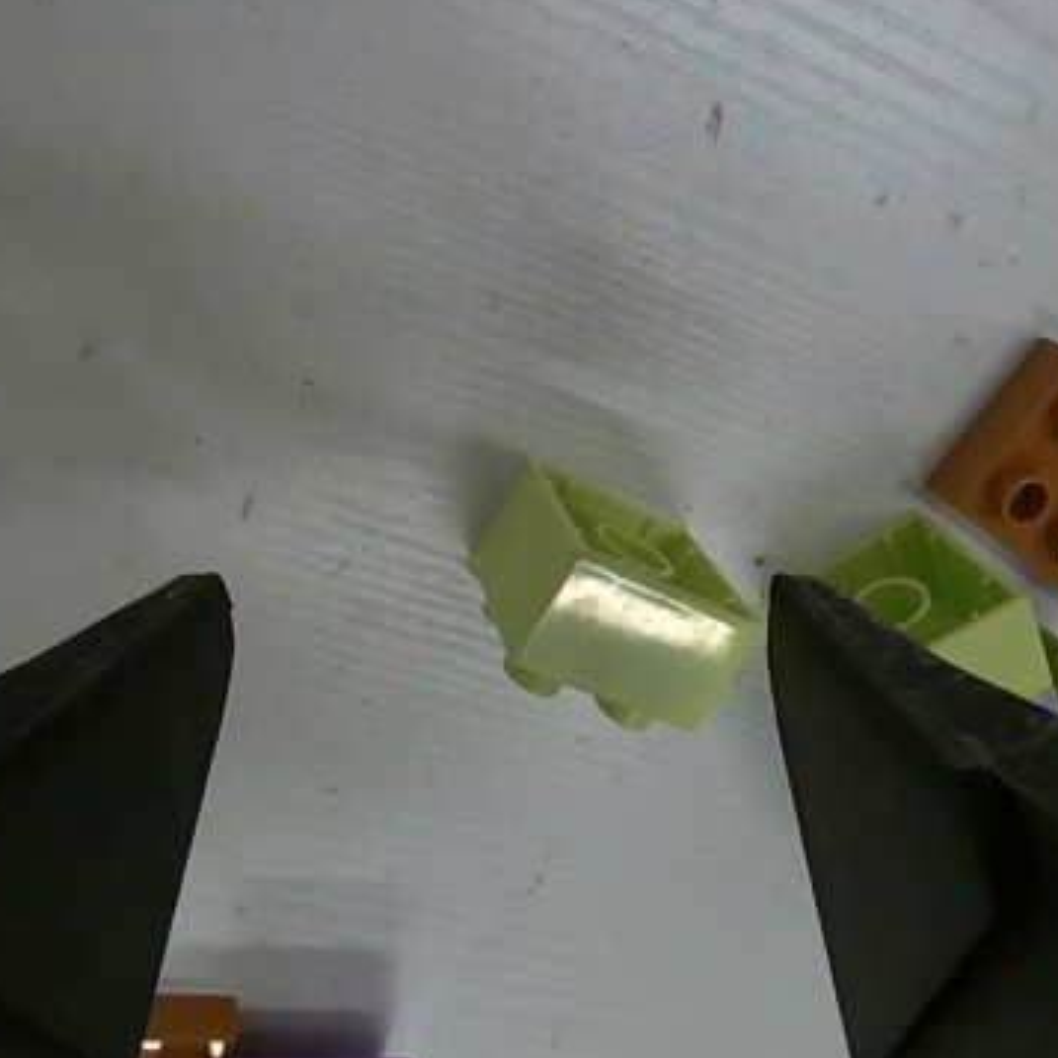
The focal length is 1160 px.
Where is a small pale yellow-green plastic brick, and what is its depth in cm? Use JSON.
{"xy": [609, 606], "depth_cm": 15.5}
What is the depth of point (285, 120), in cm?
15.2
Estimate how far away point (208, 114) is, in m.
0.15
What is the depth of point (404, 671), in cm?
18.8
